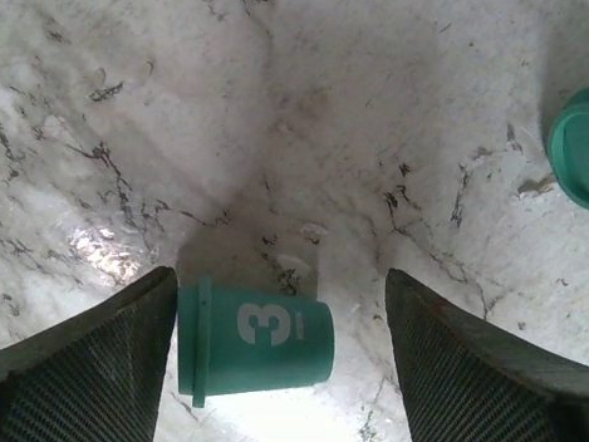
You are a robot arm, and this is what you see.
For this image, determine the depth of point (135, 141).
14.7 cm
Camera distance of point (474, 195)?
15.1 cm
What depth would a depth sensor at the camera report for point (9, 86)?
14.3 cm
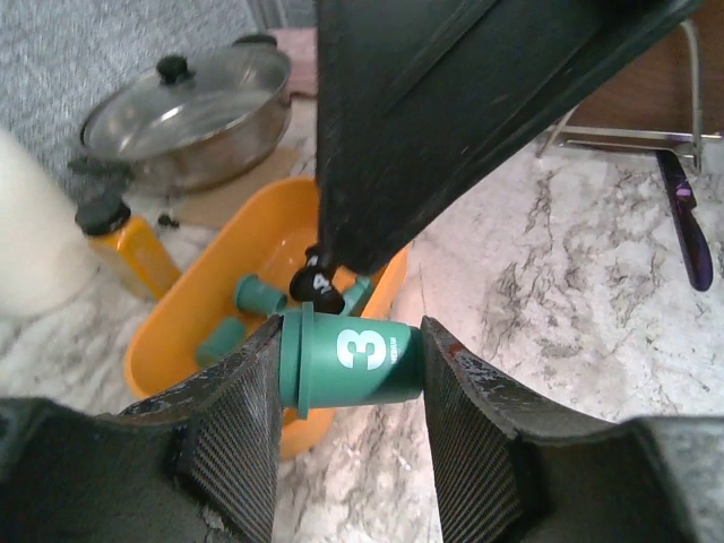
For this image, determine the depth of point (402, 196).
9.5 cm
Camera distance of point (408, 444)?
31.7 cm
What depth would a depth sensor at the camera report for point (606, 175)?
46.3 cm
